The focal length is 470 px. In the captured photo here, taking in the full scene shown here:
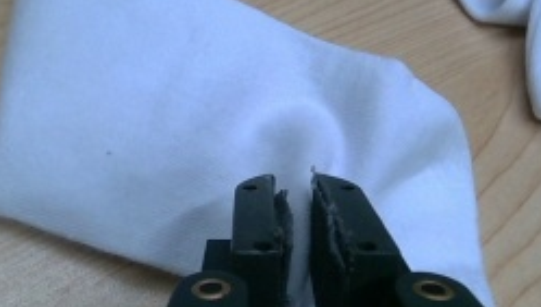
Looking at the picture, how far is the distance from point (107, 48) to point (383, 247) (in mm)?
88

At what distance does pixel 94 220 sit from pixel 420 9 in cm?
15.3

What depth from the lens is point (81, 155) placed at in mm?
102

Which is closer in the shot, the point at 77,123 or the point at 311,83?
the point at 77,123

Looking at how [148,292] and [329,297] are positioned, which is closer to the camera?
[329,297]

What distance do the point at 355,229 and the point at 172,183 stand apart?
0.04m

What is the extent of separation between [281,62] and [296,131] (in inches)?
1.08

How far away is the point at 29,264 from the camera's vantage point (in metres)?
0.10

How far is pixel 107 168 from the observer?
4.03 inches

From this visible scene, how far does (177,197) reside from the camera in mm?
103

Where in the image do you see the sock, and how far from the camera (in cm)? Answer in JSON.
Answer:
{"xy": [146, 114], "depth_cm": 11.6}

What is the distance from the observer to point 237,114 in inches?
4.86

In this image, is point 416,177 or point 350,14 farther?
point 350,14

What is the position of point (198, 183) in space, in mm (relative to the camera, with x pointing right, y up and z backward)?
(-16, -7, -107)

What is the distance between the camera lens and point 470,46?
191 millimetres

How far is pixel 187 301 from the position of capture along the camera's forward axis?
0.07 meters

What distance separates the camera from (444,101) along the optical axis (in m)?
0.15

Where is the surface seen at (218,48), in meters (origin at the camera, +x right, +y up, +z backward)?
(-0.015, 0.029, -0.136)
